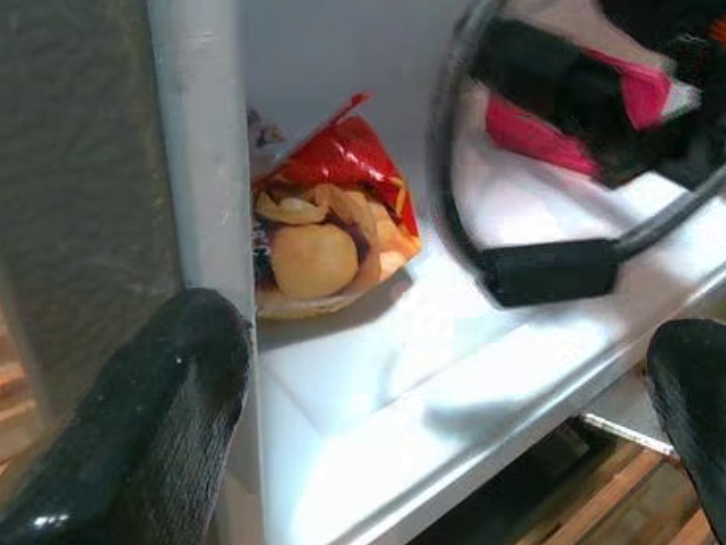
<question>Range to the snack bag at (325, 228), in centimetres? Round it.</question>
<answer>22 centimetres</answer>
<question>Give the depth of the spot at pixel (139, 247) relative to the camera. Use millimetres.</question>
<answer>90 millimetres</answer>
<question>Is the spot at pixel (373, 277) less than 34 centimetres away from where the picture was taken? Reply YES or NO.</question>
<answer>YES</answer>
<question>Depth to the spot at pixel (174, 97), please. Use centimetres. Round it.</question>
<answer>8 centimetres</answer>
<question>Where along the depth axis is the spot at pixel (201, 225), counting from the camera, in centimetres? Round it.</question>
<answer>9 centimetres</answer>
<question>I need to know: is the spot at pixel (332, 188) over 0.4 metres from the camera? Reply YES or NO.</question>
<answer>NO</answer>
